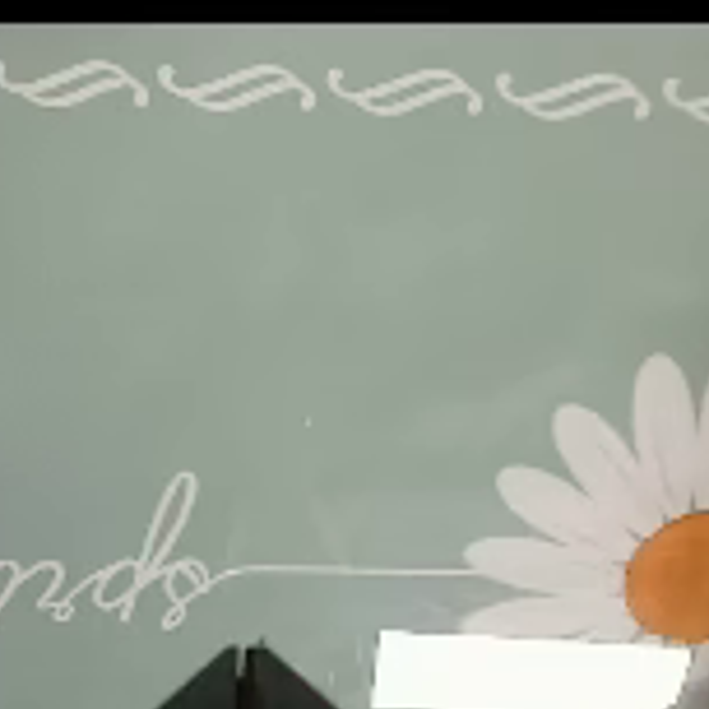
**Question:** Does the camera see the spot at (414,81) at a greater distance than the spot at (238,614)?
**Answer:** no

**Question:** What's the distance from my viewpoint to the spot at (664,99)? Reply in plain English.
**Answer:** I'd estimate 25.7 centimetres.

**Question:** Work out how far the spot at (247,104) is from the camera's viewpoint. Reply in plain English.
**Answer:** Looks like 24.7 centimetres.

**Question:** Guess how far the spot at (20,99) is from the lens. Reply in plain English.
**Answer:** I'd say 24.1 centimetres.

**Question:** From this vantage point, how far off is the spot at (442,521)? Reply in plain English.
**Answer:** It's 28.4 centimetres away.

